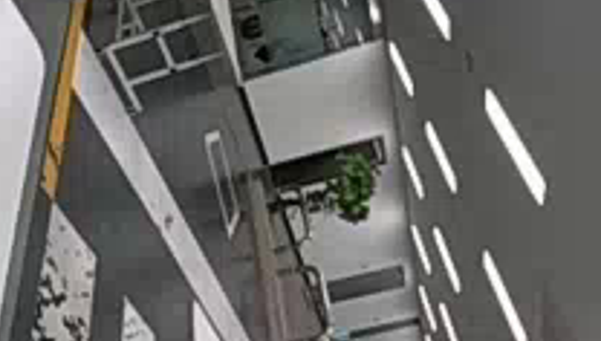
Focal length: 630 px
Pick the farther one: the point at (556, 91) or the point at (39, 119). The point at (556, 91)
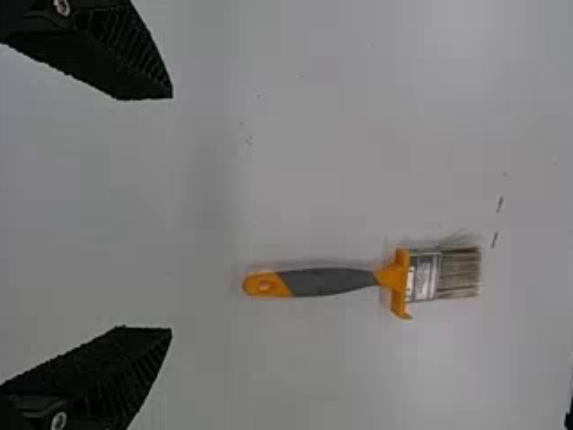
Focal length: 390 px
Pick the farther one: the point at (285, 395) or the point at (111, 208). The point at (285, 395)
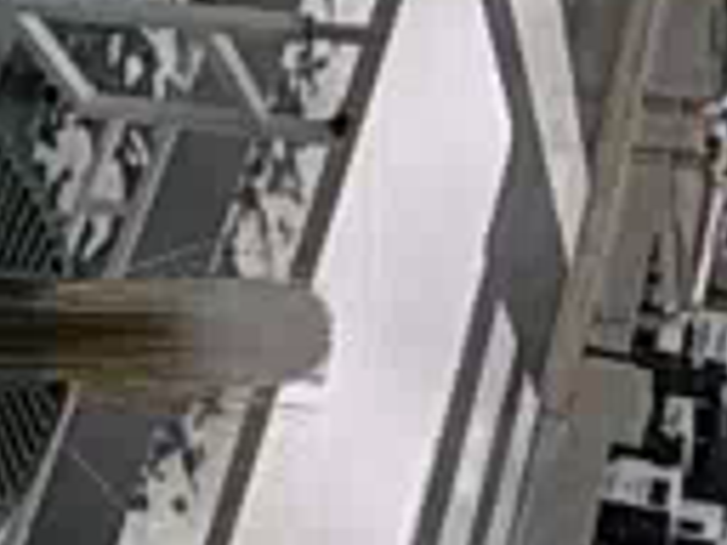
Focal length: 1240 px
Pick the farther one: the point at (76, 201) or the point at (621, 468). The point at (621, 468)
